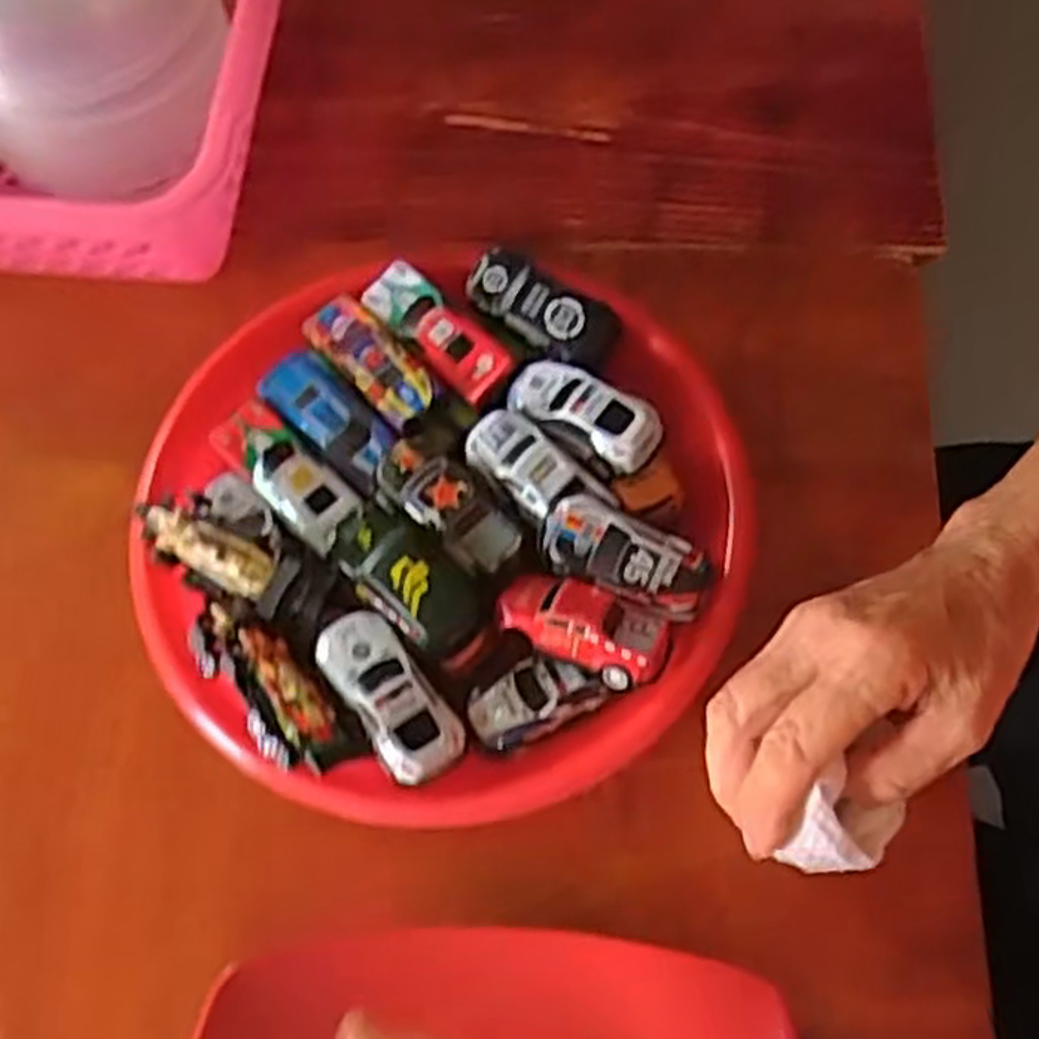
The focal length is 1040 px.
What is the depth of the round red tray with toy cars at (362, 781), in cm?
39.5
